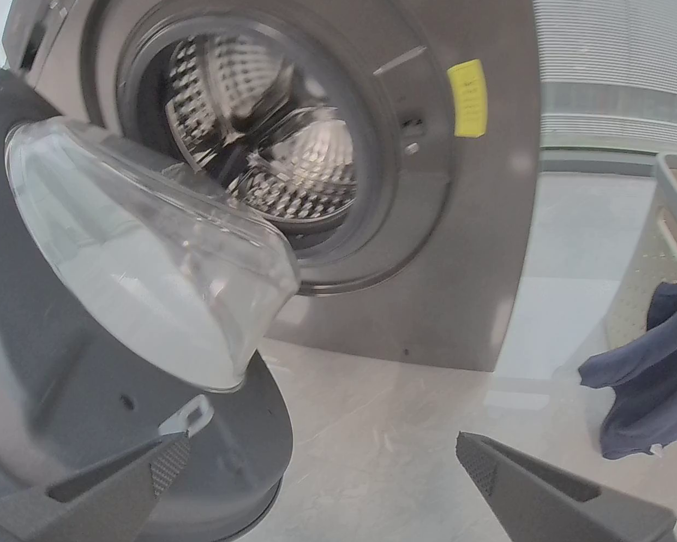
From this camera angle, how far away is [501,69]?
0.154 m

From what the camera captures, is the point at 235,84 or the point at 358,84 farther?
the point at 235,84

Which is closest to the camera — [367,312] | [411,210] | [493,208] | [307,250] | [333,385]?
[493,208]

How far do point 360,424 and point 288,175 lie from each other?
1.734ft

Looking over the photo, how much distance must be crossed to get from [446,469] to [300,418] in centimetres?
30.4

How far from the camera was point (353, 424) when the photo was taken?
50.5cm

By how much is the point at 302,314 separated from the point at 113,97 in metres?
0.444

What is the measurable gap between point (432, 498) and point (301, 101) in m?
0.750

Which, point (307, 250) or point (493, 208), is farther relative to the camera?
point (307, 250)

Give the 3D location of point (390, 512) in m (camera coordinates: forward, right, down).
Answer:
(0.375, 0.096, 0.401)

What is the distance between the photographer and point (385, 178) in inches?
10.15

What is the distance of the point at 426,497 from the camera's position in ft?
1.236

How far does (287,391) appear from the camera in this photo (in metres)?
0.598

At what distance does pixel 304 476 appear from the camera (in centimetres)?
45.8

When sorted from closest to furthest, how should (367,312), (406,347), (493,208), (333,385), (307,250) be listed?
1. (493,208)
2. (307,250)
3. (367,312)
4. (406,347)
5. (333,385)

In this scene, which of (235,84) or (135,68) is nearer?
(135,68)

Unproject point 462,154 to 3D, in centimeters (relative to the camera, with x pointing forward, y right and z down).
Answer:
(21.1, 9.9, -9.3)

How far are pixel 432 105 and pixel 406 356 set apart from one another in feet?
1.431

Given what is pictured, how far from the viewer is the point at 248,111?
1.796 feet

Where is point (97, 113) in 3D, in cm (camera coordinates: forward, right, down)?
(26.9, -30.6, -21.4)

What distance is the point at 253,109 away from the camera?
54.1 centimetres

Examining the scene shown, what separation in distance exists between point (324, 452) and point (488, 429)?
0.307 metres

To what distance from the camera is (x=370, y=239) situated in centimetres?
32.2
